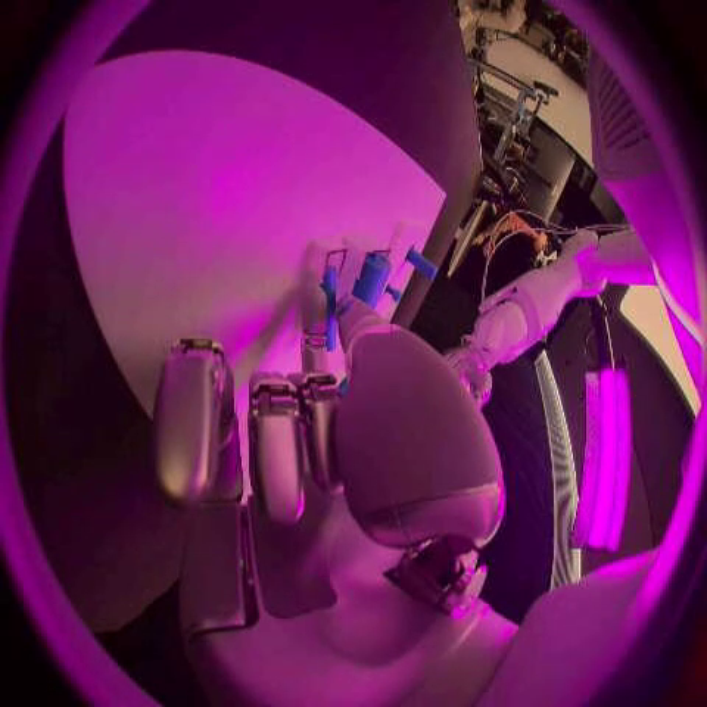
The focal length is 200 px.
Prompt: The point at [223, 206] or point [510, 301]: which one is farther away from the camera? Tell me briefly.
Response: Probably point [510, 301].

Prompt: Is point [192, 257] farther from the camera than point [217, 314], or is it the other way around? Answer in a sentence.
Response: It would be point [217, 314].

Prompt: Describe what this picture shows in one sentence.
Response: A fisheye view from a robot's wrist shows its metallic hand reaching toward some small blue parts on a pale surface, with a second robotic arm and a cluttered workspace to the right.

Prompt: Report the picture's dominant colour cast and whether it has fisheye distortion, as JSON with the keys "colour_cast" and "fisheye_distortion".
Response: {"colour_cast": "magenta", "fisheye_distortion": true}

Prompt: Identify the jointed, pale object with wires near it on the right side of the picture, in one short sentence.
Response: It is another robotic arm.

